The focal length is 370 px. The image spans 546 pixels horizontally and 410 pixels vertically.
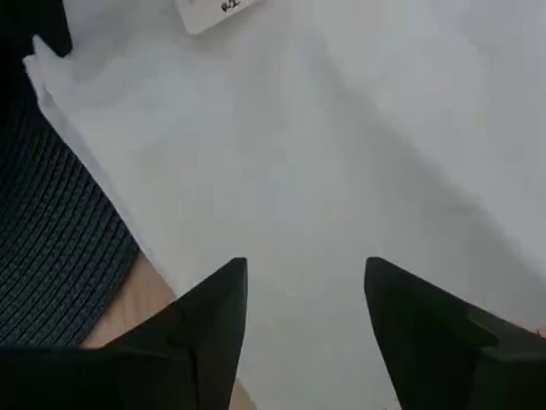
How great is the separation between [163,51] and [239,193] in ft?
0.284

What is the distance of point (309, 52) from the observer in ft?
0.582

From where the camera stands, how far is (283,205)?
0.163m

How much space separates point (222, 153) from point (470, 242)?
113 mm

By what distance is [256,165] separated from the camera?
169 mm

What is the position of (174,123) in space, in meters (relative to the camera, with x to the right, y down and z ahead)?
(-0.048, -0.040, 0.180)

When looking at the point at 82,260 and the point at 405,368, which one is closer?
the point at 405,368

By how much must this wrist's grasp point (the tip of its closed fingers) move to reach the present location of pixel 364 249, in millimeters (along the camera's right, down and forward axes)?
(28, -1, 44)

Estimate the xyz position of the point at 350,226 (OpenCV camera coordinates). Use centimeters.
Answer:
(3.3, 0.9, 15.6)

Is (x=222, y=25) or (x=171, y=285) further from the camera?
(x=222, y=25)

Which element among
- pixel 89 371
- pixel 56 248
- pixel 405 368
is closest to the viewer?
pixel 89 371

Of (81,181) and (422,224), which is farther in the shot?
(81,181)

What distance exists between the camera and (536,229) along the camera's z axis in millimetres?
145

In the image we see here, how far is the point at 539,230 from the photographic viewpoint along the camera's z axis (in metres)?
0.145

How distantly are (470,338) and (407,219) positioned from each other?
0.318ft

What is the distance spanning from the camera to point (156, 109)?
18.2cm

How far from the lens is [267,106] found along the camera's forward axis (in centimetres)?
17.5

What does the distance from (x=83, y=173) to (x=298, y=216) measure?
10.8 centimetres

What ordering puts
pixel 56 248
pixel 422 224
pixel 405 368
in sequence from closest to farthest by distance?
pixel 405 368 → pixel 422 224 → pixel 56 248

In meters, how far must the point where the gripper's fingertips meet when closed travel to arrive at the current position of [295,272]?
0.047

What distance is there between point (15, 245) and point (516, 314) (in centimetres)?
22.4

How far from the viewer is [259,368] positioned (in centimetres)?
14.9

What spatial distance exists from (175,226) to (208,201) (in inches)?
0.74

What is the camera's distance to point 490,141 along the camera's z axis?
155 mm

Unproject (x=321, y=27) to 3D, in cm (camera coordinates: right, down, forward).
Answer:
(2.4, -8.6, 18.0)

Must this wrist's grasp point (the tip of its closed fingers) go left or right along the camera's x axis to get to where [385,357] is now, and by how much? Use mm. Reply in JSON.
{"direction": "right", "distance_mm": 18}

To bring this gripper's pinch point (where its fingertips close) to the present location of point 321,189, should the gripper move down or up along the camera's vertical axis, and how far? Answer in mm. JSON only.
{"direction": "up", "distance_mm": 26}
